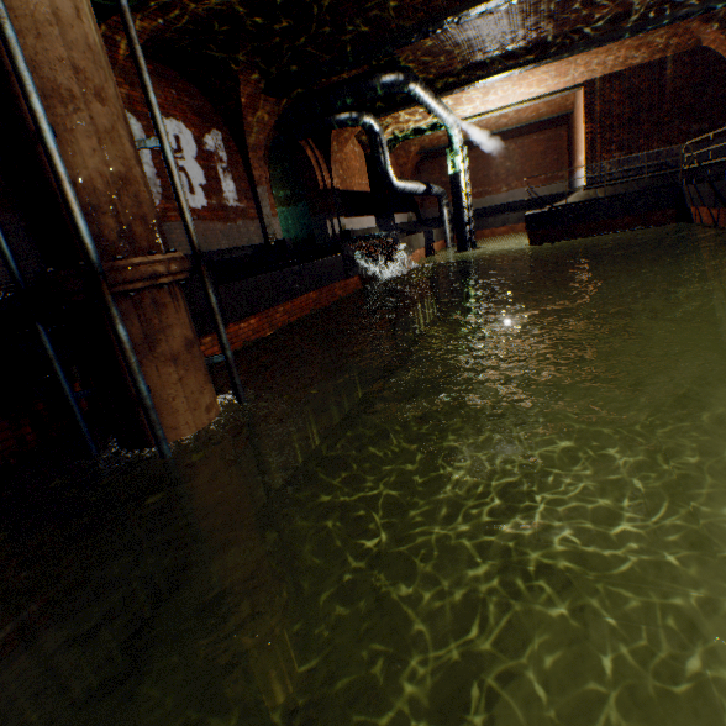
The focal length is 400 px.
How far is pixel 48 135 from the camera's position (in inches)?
111

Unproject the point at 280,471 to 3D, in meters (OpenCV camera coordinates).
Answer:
(-1.73, 2.27, 8.39)

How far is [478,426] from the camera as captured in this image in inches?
432

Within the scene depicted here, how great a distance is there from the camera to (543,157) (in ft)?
80.9

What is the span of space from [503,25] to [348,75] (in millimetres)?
4203

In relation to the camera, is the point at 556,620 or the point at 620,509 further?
the point at 620,509

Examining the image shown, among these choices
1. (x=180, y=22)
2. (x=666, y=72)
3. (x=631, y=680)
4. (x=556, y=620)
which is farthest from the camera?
(x=666, y=72)

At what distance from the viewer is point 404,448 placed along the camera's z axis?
10.3 metres

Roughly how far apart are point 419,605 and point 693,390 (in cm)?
893

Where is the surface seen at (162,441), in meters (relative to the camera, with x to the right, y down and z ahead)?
(-1.79, 0.70, 3.55)

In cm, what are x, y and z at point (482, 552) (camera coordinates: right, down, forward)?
(208, 329, 691)

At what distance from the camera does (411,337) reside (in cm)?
1692

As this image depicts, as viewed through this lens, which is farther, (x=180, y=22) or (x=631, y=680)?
(x=180, y=22)

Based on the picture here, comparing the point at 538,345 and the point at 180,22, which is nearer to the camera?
the point at 180,22

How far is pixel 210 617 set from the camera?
4.49 m

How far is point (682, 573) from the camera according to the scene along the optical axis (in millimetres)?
5858

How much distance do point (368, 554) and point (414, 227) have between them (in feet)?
67.6

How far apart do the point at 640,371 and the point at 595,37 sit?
9678 millimetres

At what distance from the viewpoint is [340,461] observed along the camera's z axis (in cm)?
958

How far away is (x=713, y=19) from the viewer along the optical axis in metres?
11.9

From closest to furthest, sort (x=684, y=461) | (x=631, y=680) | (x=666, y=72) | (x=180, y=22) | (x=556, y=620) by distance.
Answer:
1. (x=631, y=680)
2. (x=556, y=620)
3. (x=180, y=22)
4. (x=684, y=461)
5. (x=666, y=72)

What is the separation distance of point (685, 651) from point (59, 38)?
9042 millimetres

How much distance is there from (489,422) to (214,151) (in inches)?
404
